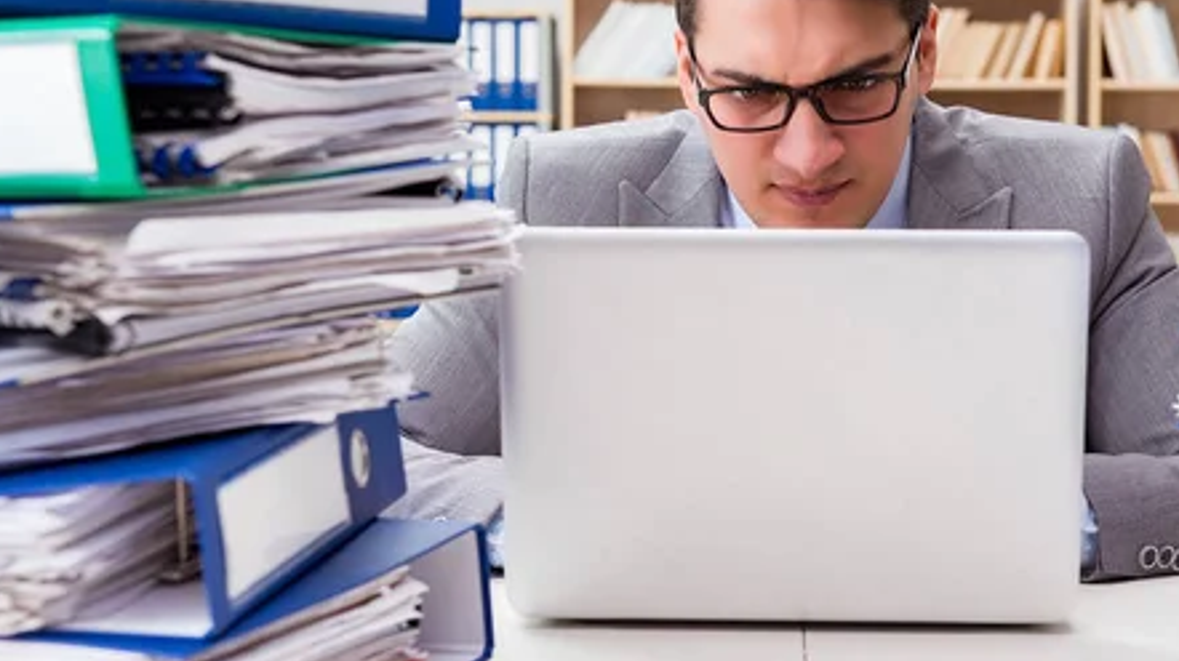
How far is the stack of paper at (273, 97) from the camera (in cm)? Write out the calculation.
Endpoints: (123, 89), (469, 89)
Real size ≈ 17.2 cm
Size in the image = 469 - 123 = 346 px
Focal length ≈ 1710 px
Depth = focal length × real size / size in the image = 1710 × 17.2 / 346 = 85.0 cm
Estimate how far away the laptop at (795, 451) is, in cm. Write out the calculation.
Endpoints: (500, 425), (1083, 429)
Real size ≈ 33.9 cm
Size in the image = √((1083 - 500)² + (429 - 425)²) = 583 px
Depth = focal length × real size / size in the image = 1710 × 33.9 / 583 = 99.4 cm
